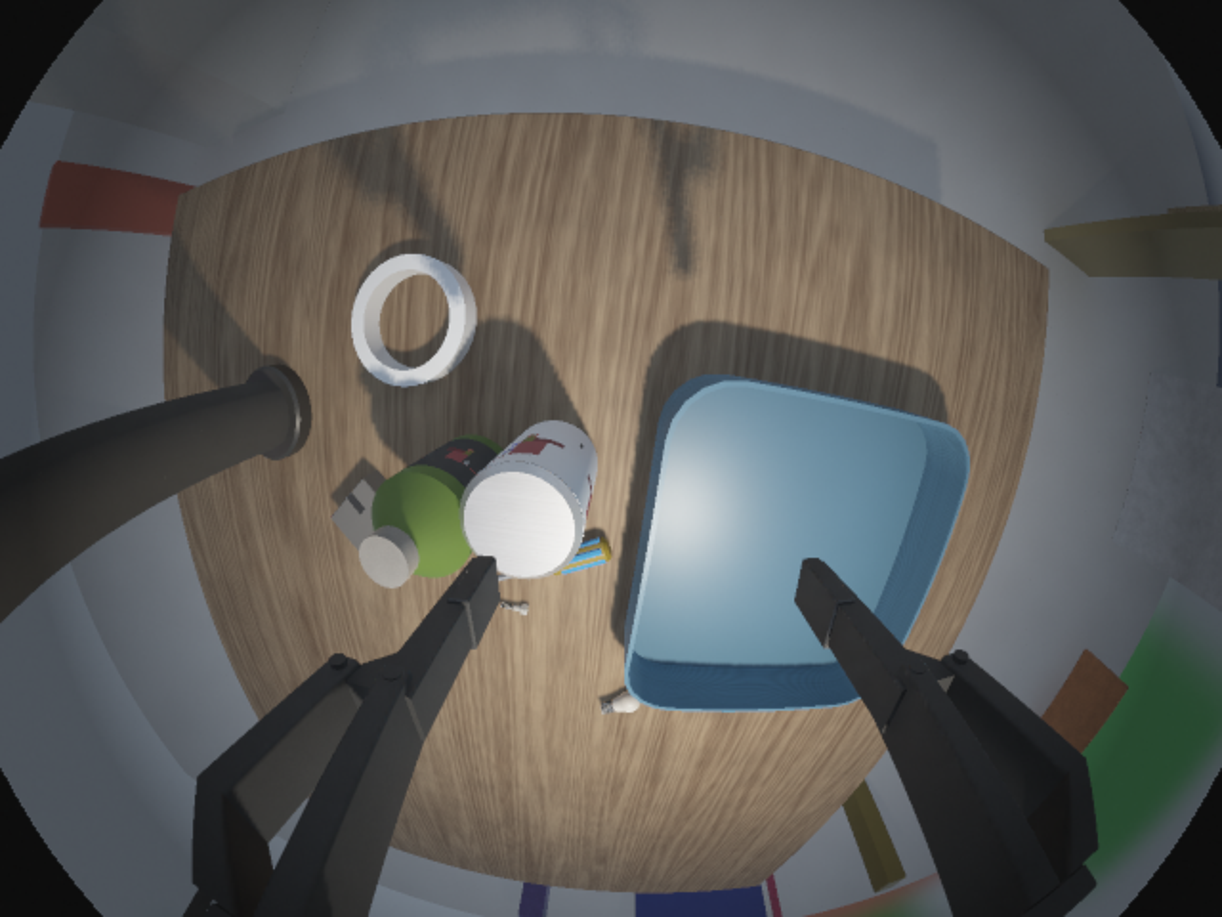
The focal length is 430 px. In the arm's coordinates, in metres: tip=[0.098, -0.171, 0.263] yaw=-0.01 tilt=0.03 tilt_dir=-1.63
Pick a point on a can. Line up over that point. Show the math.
Can: at (531, 501)
Going straight down, the gripper lands at: (637, 447)
Error right in the picture: about -0.055 m
Error up in the picture: about 0.001 m
Picture right, in the arm's axes = (cos(yaw), sin(yaw)) = (cos(-0.01), sin(-0.01)) = (1.000, -0.010)
Picture up, in the arm's axes = (-sin(yaw), cos(yaw)) = (0.010, 1.000)
Move = error right * picture right + error up * picture up = -0.055 * (1.000, -0.010) + 0.001 * (0.010, 1.000) = (-0.055, 0.002) m
Goal = tip + move = (0.098, -0.171) + (-0.055, 0.002) = (0.043, -0.169) m
Length of the move = sqrt((-0.055)^2 + 0.002^2) = 0.055 m
Lined up to begin with (within 0.02 m)? 0.055 >= 0.02, so no
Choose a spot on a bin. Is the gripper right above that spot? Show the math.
Bin: at (758, 528)
Going straight down, the gripper lands at: (637, 447)
Error right in the picture: about 0.102 m
Error up in the picture: about -0.065 m
Picture right, in the arm's axes = (cos(yaw), sin(yaw)) = (cos(-0.01), sin(-0.01)) = (1.000, -0.010)
Picture up, in the arm's axes = (-sin(yaw), cos(yaw)) = (0.010, 1.000)
Move = error right * picture right + error up * picture up = 0.102 * (1.000, -0.010) + (-0.065) * (0.010, 1.000) = (0.101, -0.066) m
Goal = tip + move = (0.098, -0.171) + (0.101, -0.066) = (0.199, -0.237) m
Length of the move = sqrt(0.101^2 + (-0.066)^2) = 0.121 m
Lined up (within 0.02 m)? 0.121 >= 0.02, so no
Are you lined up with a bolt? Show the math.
Bolt: at (516, 608)
Going straight down, the gripper lands at: (637, 447)
Error right in the picture: about -0.103 m
Error up in the picture: about -0.146 m
Picture right, in the arm's axes = (cos(yaw), sin(yaw)) = (cos(-0.01), sin(-0.01)) = (1.000, -0.010)
Picture up, in the arm's axes = (-sin(yaw), cos(yaw)) = (0.010, 1.000)
Move = error right * picture right + error up * picture up = -0.103 * (1.000, -0.010) + (-0.146) * (0.010, 1.000) = (-0.104, -0.145) m
Goal = tip + move = (0.098, -0.171) + (-0.104, -0.145) = (-0.006, -0.316) m
Length of the move = sqrt((-0.104)^2 + (-0.145)^2) = 0.178 m
Lined up (within 0.02 m)? 0.178 >= 0.02, so no
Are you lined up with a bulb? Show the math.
Bulb: at (619, 703)
Going straight down, the gripper lands at: (637, 447)
Error right in the picture: about -0.009 m
Error up in the picture: about -0.254 m
Picture right, in the arm's axes = (cos(yaw), sin(yaw)) = (cos(-0.01), sin(-0.01)) = (1.000, -0.010)
Picture up, in the arm's axes = (-sin(yaw), cos(yaw)) = (0.010, 1.000)
Move = error right * picture right + error up * picture up = -0.009 * (1.000, -0.010) + (-0.254) * (0.010, 1.000) = (-0.012, -0.254) m
Goal = tip + move = (0.098, -0.171) + (-0.012, -0.254) = (0.086, -0.425) m
Length of the move = sqrt((-0.012)^2 + (-0.254)^2) = 0.254 m
Lined up (within 0.02 m)? 0.254 >= 0.02, so no
